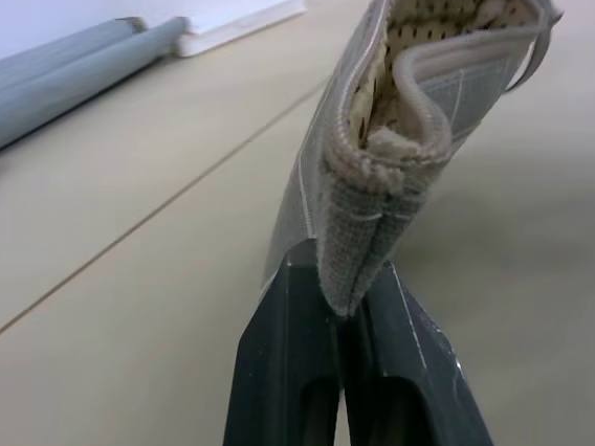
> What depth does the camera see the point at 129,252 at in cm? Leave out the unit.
23.9
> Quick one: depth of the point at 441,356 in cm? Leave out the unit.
6.0
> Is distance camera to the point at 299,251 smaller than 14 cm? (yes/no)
Yes.
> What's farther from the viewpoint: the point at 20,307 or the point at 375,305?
point at 20,307
